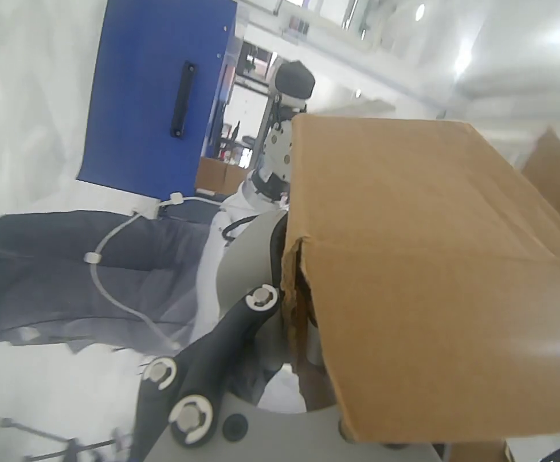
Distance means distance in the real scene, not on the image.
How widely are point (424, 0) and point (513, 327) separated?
23.947ft

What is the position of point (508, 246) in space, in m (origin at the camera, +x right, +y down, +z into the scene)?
(0.071, 0.005, 0.079)

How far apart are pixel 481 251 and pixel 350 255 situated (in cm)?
4.1

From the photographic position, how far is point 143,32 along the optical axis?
0.47 metres

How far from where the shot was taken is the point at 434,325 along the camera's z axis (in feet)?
0.22

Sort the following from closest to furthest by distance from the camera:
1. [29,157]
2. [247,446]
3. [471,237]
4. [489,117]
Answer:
[247,446], [471,237], [29,157], [489,117]

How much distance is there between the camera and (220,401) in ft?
0.21

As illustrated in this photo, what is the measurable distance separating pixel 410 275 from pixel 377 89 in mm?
6731

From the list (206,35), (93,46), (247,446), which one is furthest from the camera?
(206,35)

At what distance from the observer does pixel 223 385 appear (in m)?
0.07

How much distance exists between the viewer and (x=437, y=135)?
0.12 metres

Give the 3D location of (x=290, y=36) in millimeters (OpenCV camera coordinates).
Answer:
(204, -3957, 5566)

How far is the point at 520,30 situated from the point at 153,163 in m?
6.22

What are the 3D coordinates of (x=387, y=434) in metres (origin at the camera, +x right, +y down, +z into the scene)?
(0.023, 0.043, 0.054)

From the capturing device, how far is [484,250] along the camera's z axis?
3.06 inches

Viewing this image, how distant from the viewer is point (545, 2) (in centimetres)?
340.7

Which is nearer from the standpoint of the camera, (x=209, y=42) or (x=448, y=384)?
(x=448, y=384)

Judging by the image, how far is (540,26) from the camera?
3655 mm

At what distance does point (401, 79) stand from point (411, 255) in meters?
6.85

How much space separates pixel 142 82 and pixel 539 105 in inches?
251.66

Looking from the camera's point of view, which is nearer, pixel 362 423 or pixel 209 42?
pixel 362 423

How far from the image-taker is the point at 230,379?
6.9 centimetres

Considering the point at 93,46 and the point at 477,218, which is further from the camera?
the point at 93,46
